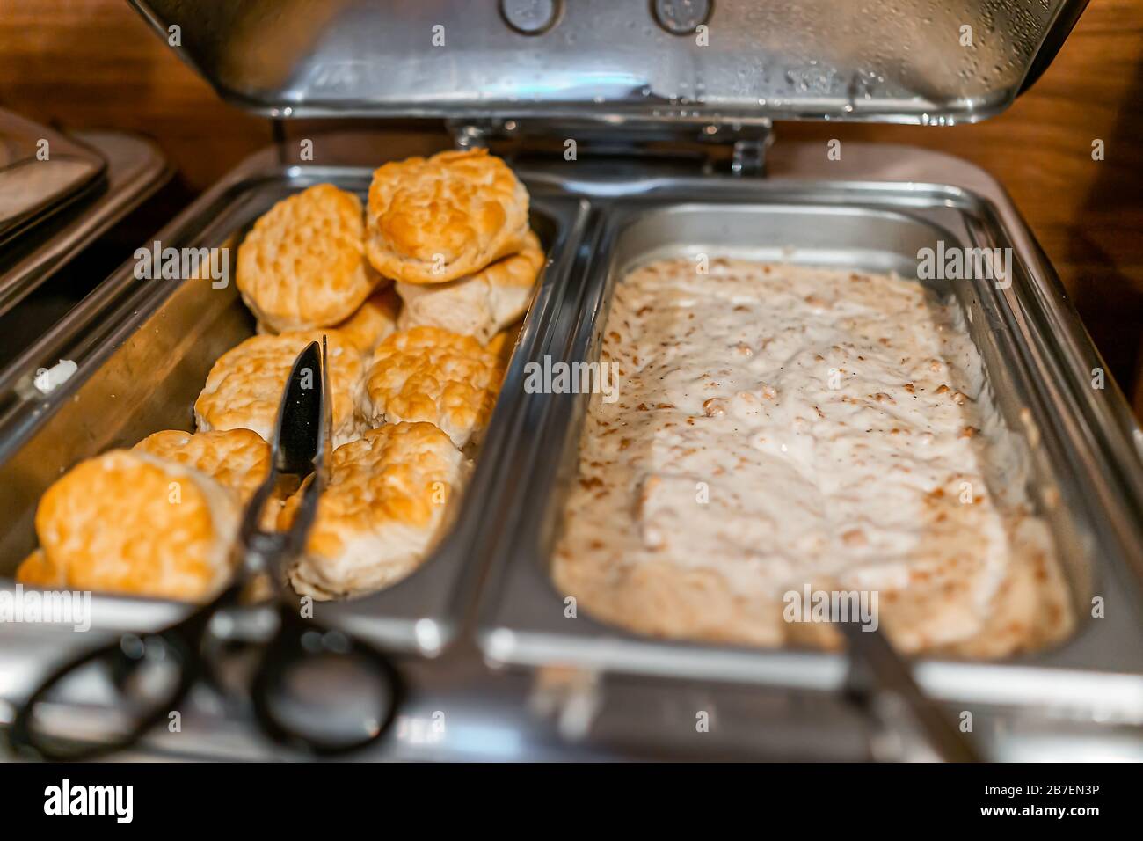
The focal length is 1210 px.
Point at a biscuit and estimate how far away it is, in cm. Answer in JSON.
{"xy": [134, 530], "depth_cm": 48.8}
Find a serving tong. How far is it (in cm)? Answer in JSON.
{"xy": [202, 626], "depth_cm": 44.4}
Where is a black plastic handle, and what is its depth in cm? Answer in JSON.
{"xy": [315, 649], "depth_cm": 44.7}
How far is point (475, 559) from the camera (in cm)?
48.3
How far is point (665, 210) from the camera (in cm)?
73.1
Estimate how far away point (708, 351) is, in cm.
65.5
